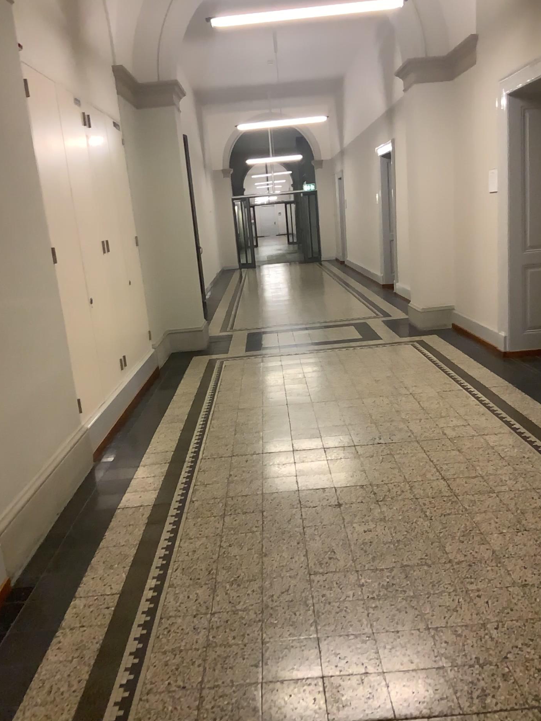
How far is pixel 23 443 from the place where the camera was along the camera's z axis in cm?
310

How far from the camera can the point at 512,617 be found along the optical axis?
88.4 inches

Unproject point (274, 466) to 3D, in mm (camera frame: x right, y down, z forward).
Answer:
(24, 644, 3773)

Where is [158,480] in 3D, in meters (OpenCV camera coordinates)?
(-0.67, 0.72, 3.70)

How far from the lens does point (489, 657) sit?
2.07m

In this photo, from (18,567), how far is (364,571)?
1518 mm

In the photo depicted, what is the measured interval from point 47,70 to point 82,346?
183cm

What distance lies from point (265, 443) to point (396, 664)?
7.17 ft

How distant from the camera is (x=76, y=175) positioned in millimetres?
4552

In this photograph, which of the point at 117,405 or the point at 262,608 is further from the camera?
the point at 117,405

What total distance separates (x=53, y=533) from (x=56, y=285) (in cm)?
143

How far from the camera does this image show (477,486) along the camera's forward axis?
3.25 metres

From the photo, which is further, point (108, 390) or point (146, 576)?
point (108, 390)

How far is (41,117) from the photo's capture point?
3.89 meters

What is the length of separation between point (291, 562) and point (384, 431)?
1.67 metres

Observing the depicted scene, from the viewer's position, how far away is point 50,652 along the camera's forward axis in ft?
7.51

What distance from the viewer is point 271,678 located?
2.07 meters

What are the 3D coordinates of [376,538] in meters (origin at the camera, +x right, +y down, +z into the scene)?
(0.48, 0.82, 2.85)

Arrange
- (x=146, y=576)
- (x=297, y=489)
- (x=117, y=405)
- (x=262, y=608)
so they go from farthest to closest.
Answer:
1. (x=117, y=405)
2. (x=297, y=489)
3. (x=146, y=576)
4. (x=262, y=608)

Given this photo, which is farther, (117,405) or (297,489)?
(117,405)

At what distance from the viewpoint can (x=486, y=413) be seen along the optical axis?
4.32 meters

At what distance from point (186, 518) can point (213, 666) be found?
3.64ft

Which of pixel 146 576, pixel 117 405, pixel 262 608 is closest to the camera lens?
pixel 262 608
